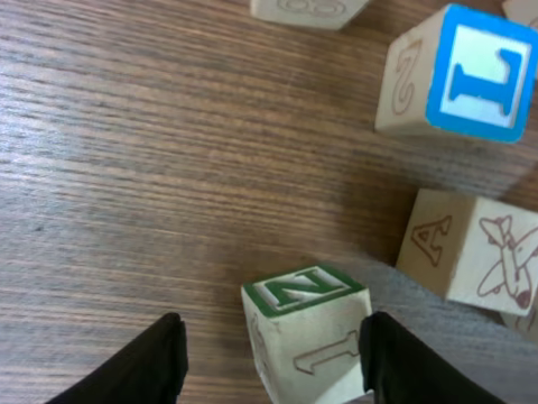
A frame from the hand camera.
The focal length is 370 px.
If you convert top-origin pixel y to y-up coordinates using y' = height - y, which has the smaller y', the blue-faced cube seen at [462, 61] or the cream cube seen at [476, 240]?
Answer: The cream cube.
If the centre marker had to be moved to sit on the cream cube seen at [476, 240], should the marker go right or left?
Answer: Right.
